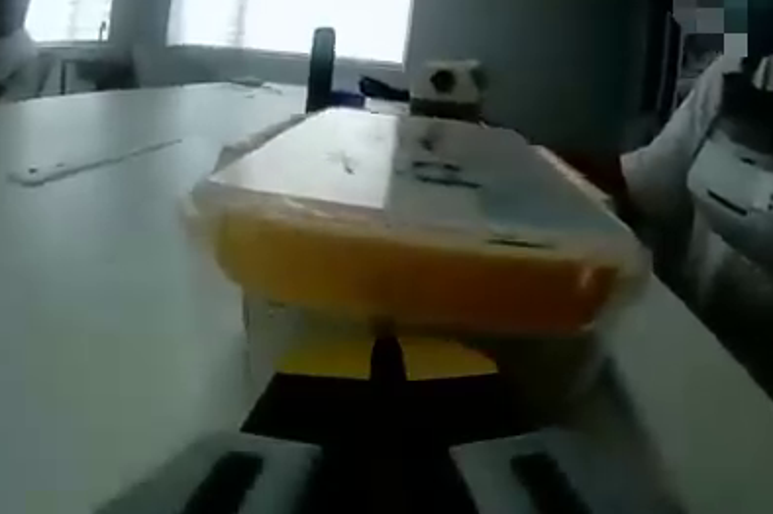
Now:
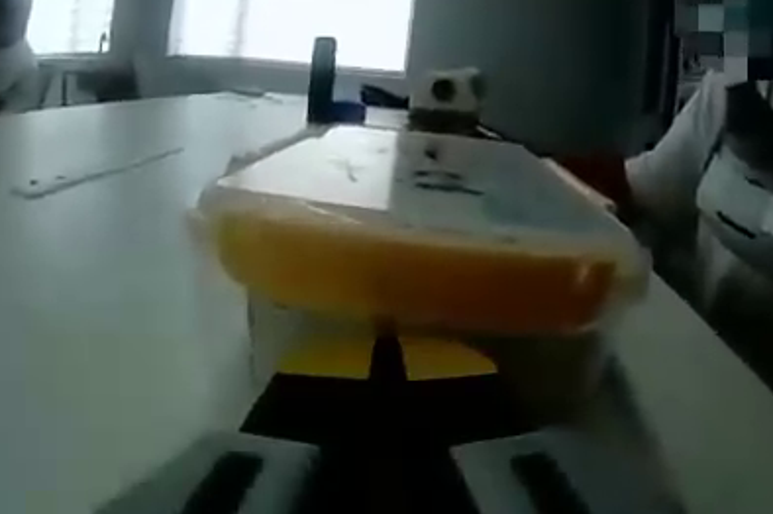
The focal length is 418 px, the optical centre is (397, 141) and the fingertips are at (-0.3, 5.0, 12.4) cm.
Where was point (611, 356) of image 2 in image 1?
[607, 356]
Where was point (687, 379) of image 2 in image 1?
[682, 373]
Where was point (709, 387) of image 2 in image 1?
[704, 388]
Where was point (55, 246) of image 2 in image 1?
[54, 236]
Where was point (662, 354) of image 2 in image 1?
[658, 354]
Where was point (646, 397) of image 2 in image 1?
[642, 397]
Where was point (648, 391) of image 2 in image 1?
[644, 391]
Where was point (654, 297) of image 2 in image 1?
[651, 297]
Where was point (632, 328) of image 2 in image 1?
[629, 328]
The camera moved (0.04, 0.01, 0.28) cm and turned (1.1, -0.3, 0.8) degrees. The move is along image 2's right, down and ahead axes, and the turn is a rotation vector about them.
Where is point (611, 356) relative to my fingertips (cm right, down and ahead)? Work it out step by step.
In image 1: (607, 356)
Lens distortion: too large to triangulate
Depth by eye: about 18.7 cm
Right of the camera: about 11.8 cm
Down from the camera: about 11.9 cm
Offset = (right, down, depth) - fingertips = (11.8, 11.9, 18.7) - (-0.3, 5.0, 12.4) = (12.1, 6.9, 6.3) cm
Is that point where the fingertips would close? no
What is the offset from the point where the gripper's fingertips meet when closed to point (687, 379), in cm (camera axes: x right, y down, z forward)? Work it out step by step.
In image 1: (682, 373)
Lens distortion: too large to triangulate
Depth by eye: about 15.5 cm
Right of the camera: about 15.5 cm
Down from the camera: about 12.7 cm
Offset = (right, down, depth) - fingertips = (15.5, 12.7, 15.5) - (-0.3, 5.0, 12.4) = (15.8, 7.7, 3.1) cm
Is that point where the fingertips would close? no
